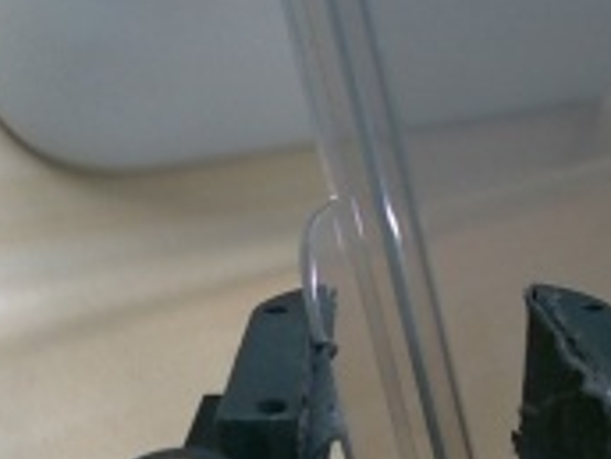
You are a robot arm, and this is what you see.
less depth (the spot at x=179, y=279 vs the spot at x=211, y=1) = the spot at x=211, y=1
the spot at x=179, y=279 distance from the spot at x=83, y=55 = 6 cm
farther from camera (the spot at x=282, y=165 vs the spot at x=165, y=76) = the spot at x=282, y=165
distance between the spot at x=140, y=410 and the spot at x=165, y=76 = 8 cm
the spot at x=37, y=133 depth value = 20 cm
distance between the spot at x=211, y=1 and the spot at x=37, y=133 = 6 cm
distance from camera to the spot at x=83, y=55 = 17 cm
